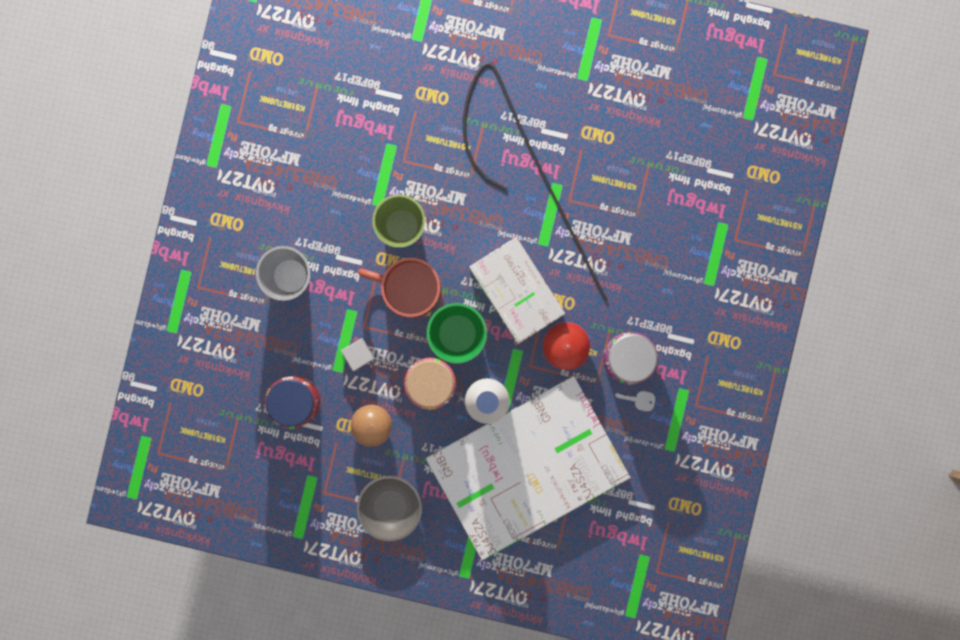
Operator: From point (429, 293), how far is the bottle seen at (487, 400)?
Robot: Straight line: 0.23m.
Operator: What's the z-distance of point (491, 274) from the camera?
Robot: The camera is 2.81m from point (491, 274).
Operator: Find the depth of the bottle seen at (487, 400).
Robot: Around 2.72m.
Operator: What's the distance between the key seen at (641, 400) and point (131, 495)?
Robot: Around 0.72m, point to point.
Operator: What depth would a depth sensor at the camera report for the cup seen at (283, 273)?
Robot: 2.88m, roughly.
